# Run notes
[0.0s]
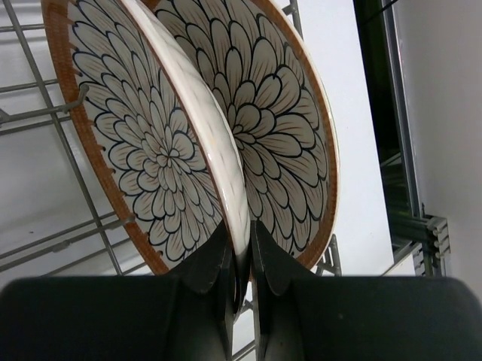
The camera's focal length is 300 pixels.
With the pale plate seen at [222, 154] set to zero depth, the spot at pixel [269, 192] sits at 91 mm.
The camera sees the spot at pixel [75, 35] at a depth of 179 mm.
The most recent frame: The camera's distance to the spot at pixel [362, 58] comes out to 470 mm.
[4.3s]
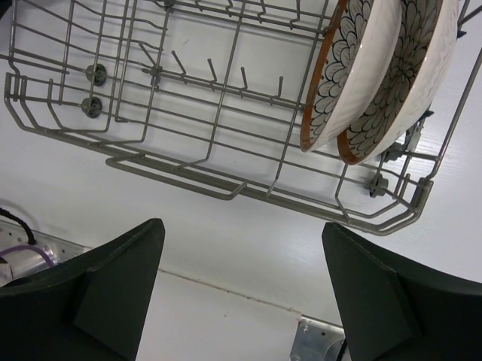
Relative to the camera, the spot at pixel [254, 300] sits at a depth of 496 mm.
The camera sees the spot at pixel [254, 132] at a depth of 451 mm.
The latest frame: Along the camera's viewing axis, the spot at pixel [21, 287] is 69 mm out.
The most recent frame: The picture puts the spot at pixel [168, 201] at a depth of 501 mm.
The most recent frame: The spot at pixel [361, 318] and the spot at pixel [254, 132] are 373 mm apart.
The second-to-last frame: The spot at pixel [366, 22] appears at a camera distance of 625 mm.
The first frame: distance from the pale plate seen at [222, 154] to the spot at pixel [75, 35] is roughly 149 mm
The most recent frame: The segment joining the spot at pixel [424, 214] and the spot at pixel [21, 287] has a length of 477 mm.
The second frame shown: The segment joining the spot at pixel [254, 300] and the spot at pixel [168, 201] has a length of 221 mm.
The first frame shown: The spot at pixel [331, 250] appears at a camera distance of 245 mm.
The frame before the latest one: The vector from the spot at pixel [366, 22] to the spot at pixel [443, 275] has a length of 585 mm.
